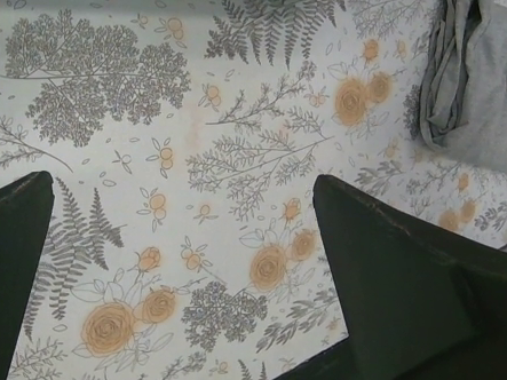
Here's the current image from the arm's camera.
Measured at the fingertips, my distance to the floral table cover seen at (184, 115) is 8 in.
